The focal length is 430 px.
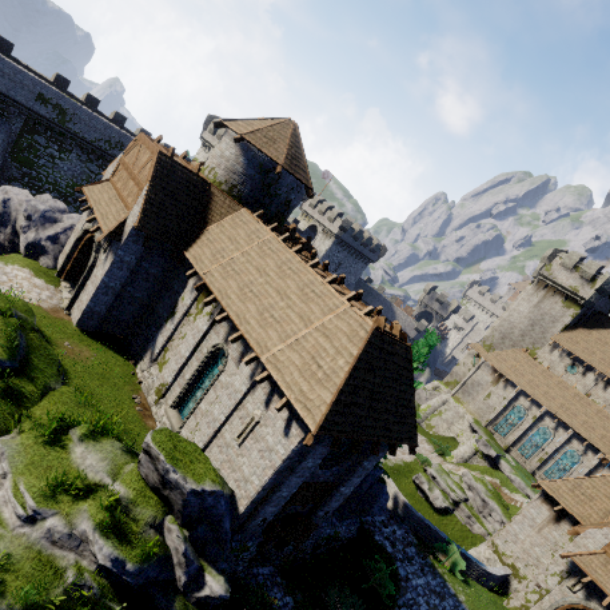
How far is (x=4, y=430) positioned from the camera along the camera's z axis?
1260cm

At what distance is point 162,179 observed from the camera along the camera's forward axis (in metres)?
19.7

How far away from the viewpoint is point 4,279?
67.0ft

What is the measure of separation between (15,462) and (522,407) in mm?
46048

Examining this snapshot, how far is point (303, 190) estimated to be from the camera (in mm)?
23841

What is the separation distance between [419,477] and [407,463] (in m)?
3.28

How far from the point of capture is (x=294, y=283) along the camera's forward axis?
17.3 meters

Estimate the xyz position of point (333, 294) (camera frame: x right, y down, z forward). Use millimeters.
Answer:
(1034, -380, 16463)

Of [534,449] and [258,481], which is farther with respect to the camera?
[534,449]

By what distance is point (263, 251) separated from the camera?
62.8ft

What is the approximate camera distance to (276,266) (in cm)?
1826

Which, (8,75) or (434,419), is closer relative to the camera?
(8,75)

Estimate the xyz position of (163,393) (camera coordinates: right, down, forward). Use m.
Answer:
(-6.40, 3.99, 18.79)

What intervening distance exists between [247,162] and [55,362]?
1291 cm

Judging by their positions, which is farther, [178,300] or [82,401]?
[178,300]

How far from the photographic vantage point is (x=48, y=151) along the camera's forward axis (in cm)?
4042

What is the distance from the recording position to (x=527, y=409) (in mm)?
44869

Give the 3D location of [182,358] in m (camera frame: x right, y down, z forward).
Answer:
(-5.47, 2.39, 18.59)

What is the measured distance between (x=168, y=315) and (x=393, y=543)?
53.6ft

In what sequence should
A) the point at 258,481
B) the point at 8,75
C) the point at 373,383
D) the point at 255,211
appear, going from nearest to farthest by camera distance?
1. the point at 258,481
2. the point at 373,383
3. the point at 255,211
4. the point at 8,75

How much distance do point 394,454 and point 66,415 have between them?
12.2 metres

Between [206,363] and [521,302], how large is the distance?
147 ft

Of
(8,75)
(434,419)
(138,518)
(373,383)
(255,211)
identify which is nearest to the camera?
(138,518)
